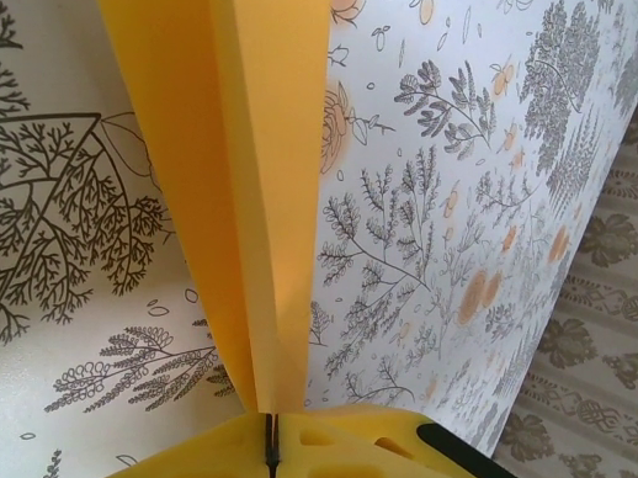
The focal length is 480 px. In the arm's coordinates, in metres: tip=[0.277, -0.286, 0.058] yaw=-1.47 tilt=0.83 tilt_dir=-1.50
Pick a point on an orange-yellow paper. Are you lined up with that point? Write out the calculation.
Orange-yellow paper: pixel (260, 78)
Going straight down, the gripper lands at: (142, 346)
Error right in the image ≈ 0.007 m
Error up in the image ≈ 0.065 m
Image right, in the arm's axes = (cos(yaw), sin(yaw)) = (cos(-1.47), sin(-1.47)) = (0.101, -0.995)
Image up, in the arm's axes = (-sin(yaw), cos(yaw)) = (0.995, 0.101)
Move = error right × image right + error up × image up = 0.007 × (0.101, -0.995) + 0.065 × (0.995, 0.101) = (0.065, 0.000) m
New position = tip + move = (0.277, -0.286) + (0.065, 0.000) = (0.342, -0.286) m
Distance to move = √(0.065² + 0.000²) = 0.065 m
Lined up (within 0.02 m)? 0.065 ≥ 0.02, so no
